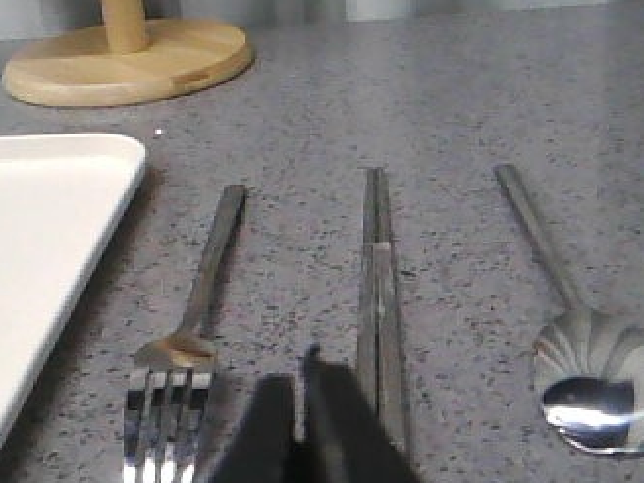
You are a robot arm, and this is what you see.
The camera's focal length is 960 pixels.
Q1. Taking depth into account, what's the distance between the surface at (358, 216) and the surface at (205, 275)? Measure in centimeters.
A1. 7 centimeters.

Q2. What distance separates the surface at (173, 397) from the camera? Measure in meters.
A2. 0.26 meters.

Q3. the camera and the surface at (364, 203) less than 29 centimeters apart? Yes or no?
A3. No.

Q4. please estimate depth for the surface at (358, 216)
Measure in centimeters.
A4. 38 centimeters.

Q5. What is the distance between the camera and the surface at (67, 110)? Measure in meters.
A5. 0.52 meters.

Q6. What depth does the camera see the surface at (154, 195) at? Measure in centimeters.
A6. 41 centimeters.

